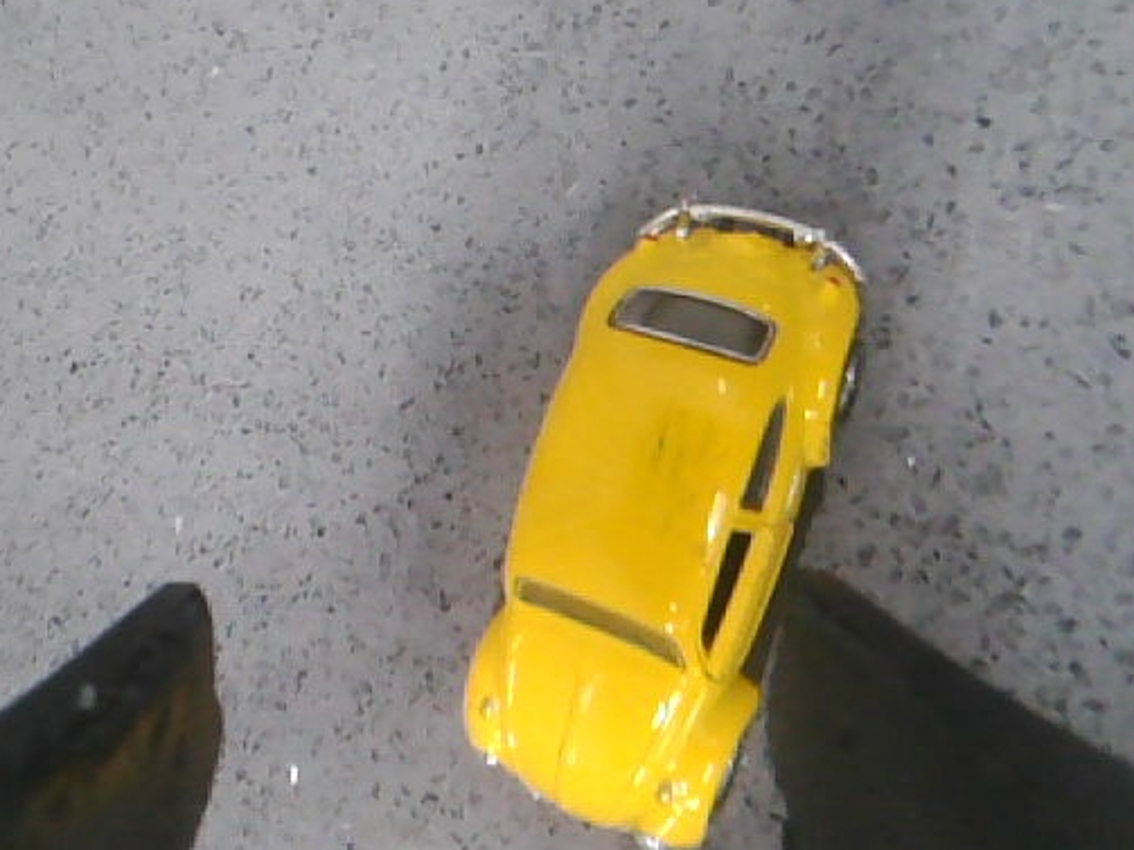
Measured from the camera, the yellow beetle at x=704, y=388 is 17.2 centimetres away.
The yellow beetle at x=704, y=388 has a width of 4.4 centimetres.
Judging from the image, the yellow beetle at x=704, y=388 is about 10.8 centimetres long.
